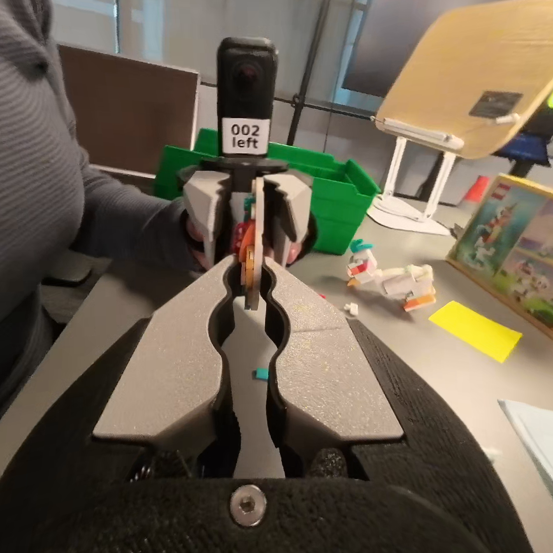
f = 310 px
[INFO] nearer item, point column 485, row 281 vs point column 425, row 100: point column 485, row 281
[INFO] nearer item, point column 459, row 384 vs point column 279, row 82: point column 459, row 384
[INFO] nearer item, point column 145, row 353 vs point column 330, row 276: point column 145, row 353
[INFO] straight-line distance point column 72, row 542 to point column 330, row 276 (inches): 15
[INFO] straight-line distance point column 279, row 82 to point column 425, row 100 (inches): 94
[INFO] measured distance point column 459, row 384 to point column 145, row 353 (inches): 12
